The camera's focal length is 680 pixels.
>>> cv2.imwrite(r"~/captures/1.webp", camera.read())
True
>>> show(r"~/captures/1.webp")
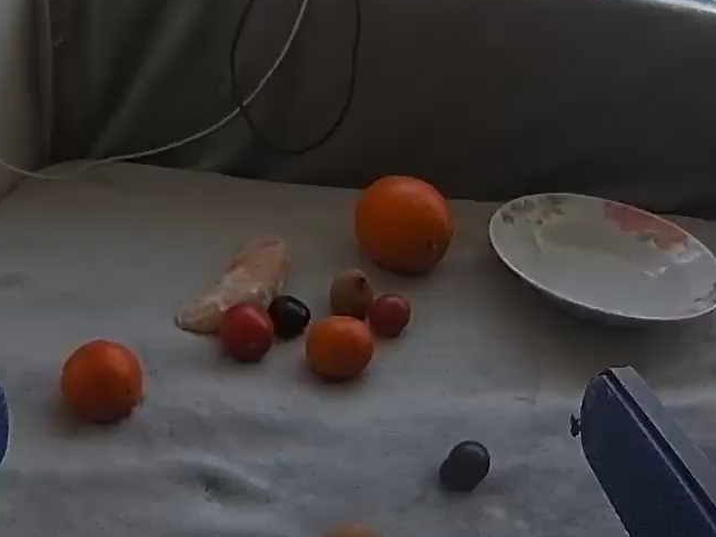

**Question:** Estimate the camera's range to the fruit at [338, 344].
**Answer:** 35.0 centimeters.

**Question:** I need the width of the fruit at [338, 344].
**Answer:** 3.8 centimeters.

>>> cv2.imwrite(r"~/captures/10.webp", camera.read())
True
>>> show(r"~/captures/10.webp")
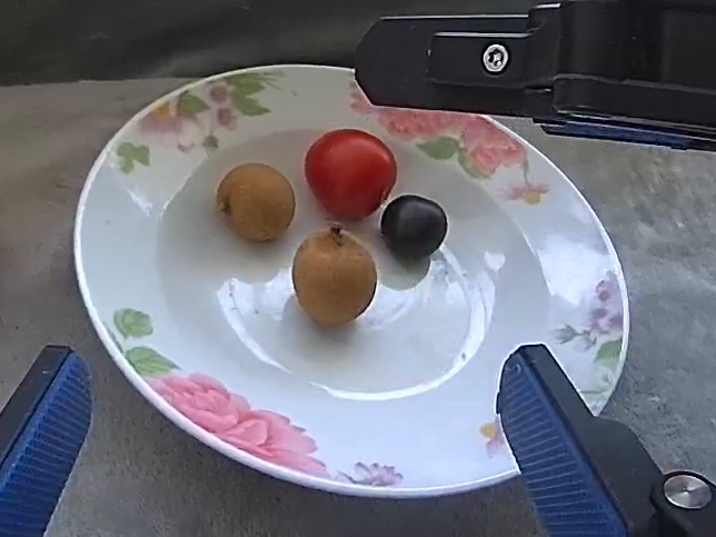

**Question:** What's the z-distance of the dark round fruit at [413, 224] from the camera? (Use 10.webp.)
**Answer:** 23.3 centimeters.

